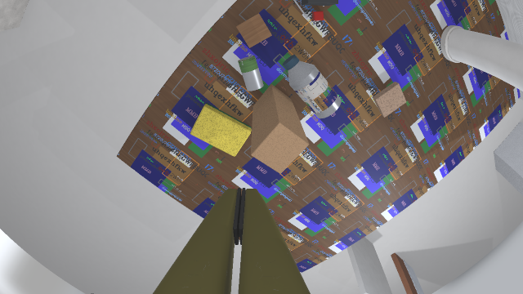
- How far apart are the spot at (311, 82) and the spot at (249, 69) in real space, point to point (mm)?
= 114
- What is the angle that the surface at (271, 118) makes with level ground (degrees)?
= 90
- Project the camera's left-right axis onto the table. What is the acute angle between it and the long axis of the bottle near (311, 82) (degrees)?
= 48
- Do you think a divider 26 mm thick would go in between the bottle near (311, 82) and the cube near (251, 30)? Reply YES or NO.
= YES.
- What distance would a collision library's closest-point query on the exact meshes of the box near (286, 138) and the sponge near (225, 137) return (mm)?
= 40
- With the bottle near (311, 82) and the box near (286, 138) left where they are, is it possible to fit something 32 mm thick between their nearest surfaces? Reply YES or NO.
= NO.
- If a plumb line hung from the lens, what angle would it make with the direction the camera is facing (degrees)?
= 30
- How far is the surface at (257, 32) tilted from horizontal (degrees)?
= 0
